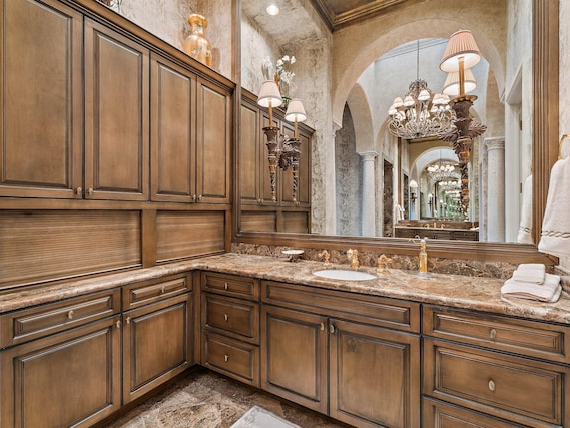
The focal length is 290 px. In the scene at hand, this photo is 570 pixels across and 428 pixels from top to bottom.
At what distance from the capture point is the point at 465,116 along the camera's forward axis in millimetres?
1671

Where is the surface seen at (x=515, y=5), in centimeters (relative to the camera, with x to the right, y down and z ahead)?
(138, -124, 169)

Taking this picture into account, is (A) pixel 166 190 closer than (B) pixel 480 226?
No

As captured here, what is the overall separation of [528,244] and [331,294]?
1163 millimetres

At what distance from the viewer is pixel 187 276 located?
2214mm

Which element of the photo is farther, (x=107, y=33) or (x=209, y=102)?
(x=209, y=102)

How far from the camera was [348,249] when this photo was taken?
219 cm

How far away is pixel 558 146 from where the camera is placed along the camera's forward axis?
4.89 feet

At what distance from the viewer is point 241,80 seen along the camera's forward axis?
2.79m

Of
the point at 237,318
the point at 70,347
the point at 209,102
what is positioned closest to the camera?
the point at 70,347

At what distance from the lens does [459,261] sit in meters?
1.80

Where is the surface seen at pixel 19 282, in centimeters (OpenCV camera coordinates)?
(-136, 35, 154)

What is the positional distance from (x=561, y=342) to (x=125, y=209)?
7.87 ft

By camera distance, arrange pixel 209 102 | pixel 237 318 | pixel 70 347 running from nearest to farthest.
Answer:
pixel 70 347 → pixel 237 318 → pixel 209 102

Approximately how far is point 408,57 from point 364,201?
105 cm

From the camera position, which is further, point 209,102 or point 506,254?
point 209,102

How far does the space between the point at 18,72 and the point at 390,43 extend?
2.24 meters

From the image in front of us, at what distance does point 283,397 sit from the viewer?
1.82m

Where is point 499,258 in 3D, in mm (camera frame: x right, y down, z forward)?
(1278, 262, 1685)

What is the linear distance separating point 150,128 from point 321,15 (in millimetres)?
1630

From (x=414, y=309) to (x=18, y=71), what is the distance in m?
2.27

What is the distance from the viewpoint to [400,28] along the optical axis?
2.07 m

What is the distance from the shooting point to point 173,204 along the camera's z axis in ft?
7.43
